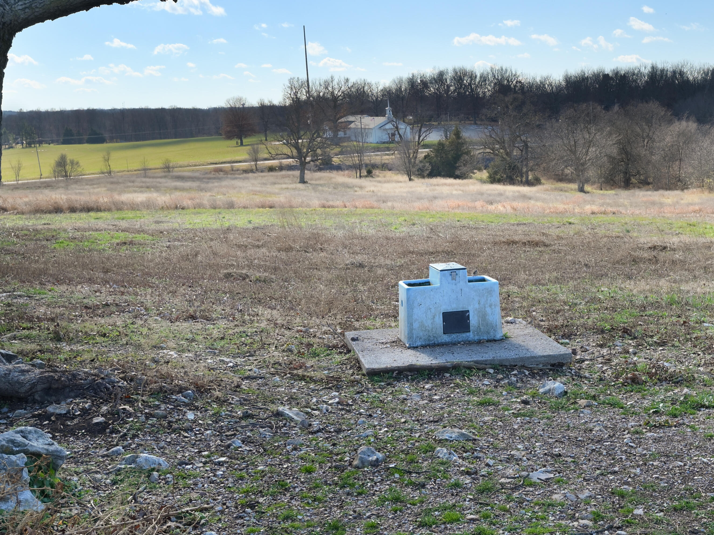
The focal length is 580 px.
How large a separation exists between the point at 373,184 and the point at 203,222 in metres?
33.4

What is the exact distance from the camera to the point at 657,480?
151 inches

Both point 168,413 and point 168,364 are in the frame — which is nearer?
point 168,413

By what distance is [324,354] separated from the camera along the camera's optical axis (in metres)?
6.84

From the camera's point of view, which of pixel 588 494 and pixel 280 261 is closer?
pixel 588 494

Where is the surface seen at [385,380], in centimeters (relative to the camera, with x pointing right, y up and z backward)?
(29, -114, -591)

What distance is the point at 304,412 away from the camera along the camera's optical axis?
5.14 meters

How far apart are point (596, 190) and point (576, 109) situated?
21.4 m

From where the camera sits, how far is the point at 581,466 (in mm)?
4062

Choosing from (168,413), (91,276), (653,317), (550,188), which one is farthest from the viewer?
(550,188)

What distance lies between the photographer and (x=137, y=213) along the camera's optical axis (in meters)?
26.3

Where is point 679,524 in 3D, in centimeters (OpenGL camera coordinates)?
(185, -147, -330)

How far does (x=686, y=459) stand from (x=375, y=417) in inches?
93.5

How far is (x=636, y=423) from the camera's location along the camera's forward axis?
4.76 metres

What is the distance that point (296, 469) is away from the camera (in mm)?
4117

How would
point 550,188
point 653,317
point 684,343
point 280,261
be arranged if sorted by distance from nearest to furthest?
point 684,343
point 653,317
point 280,261
point 550,188

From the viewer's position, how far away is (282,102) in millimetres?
65399

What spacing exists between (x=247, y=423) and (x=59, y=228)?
17.7m

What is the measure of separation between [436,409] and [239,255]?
9631 millimetres

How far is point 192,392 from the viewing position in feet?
17.3

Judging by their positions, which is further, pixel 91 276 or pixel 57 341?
pixel 91 276

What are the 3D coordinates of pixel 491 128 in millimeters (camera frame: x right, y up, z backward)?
(14201, 14707, -61559)

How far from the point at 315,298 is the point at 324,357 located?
9.64 feet
